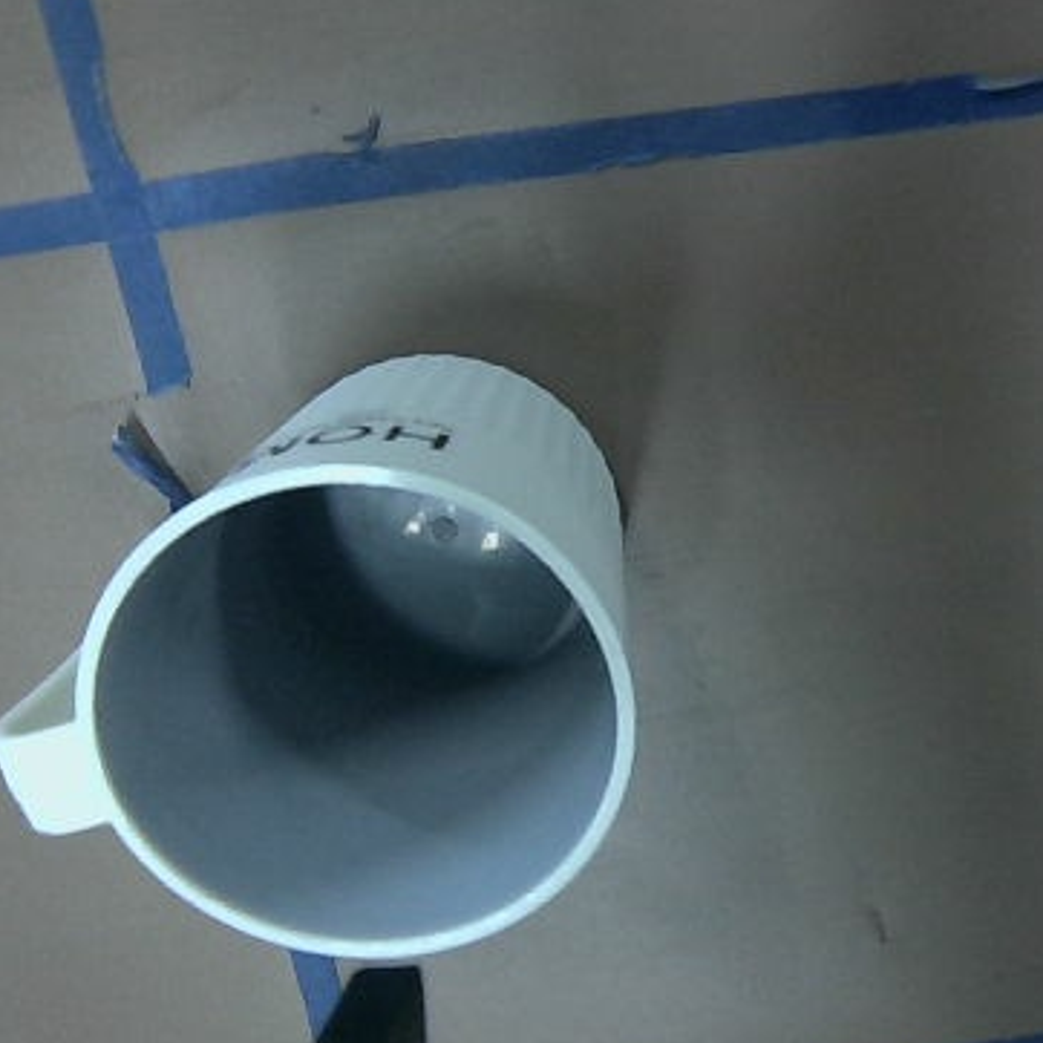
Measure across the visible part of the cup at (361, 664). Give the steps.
True span ≈ 8.2 cm
Endpoints: (170, 516), (595, 846)
Apparent span = √((595 − 170)² + (846 − 516)²) = 538 px
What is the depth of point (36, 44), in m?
0.26
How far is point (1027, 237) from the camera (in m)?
0.28
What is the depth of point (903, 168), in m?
0.28
